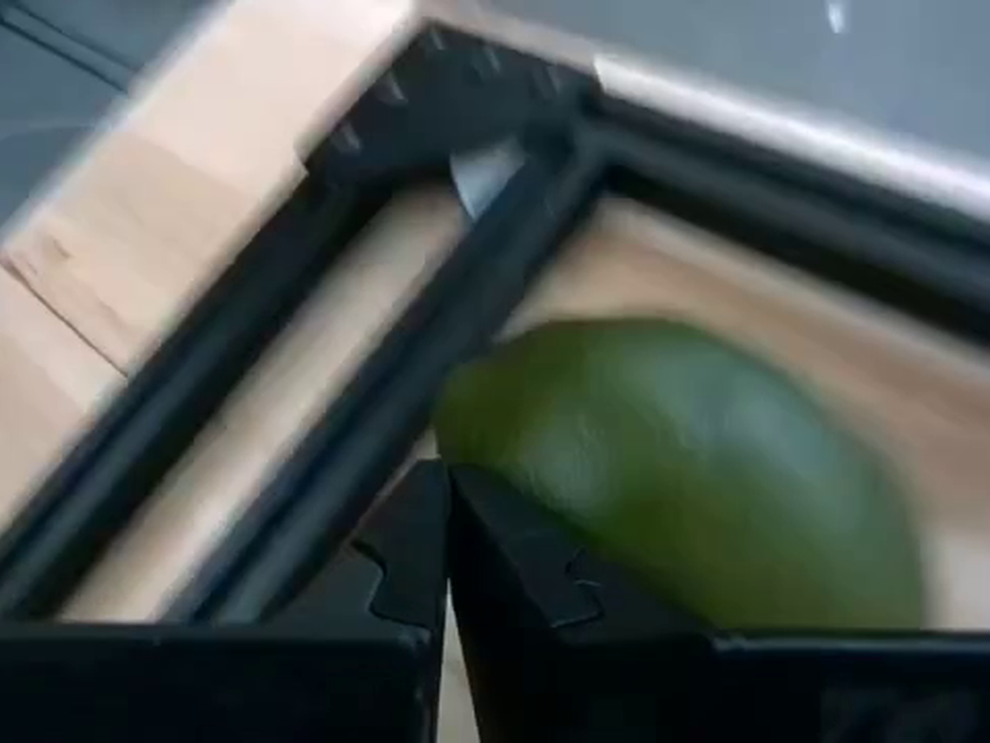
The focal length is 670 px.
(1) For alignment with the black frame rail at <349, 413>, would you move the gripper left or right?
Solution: left
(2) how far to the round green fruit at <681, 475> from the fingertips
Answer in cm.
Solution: roughly 3.5 centimeters
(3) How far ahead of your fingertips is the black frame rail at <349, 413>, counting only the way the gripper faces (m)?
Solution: It's 0.051 meters.
